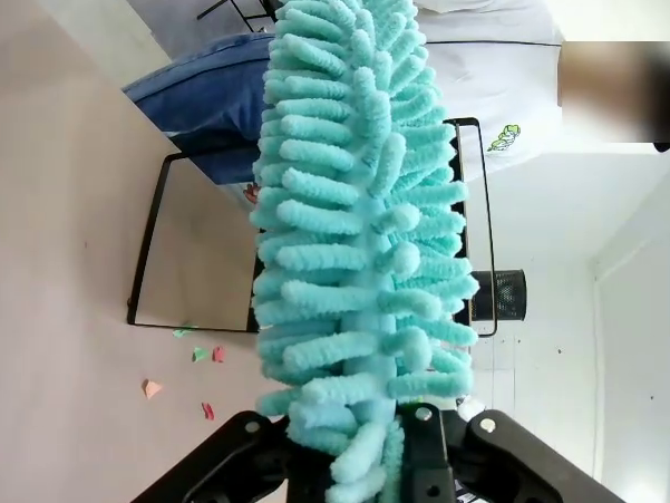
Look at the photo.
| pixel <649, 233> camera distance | 2165 millimetres |
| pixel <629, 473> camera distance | 1900 millimetres |
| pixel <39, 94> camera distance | 274 millimetres |
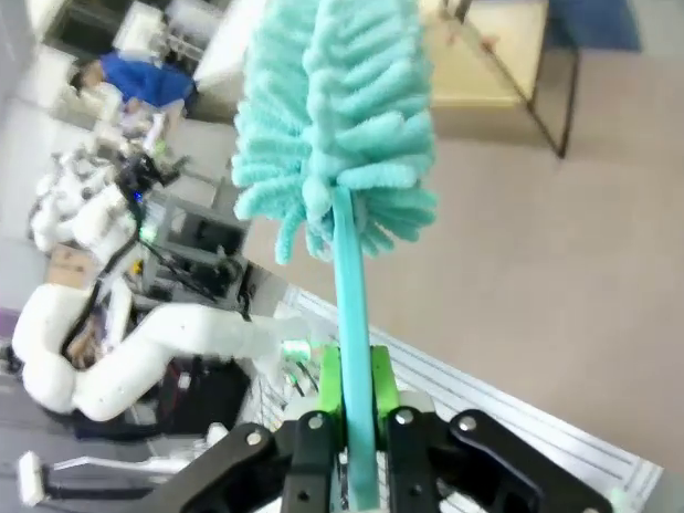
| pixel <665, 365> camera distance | 378 millimetres |
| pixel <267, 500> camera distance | 98 millimetres |
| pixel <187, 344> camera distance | 761 millimetres |
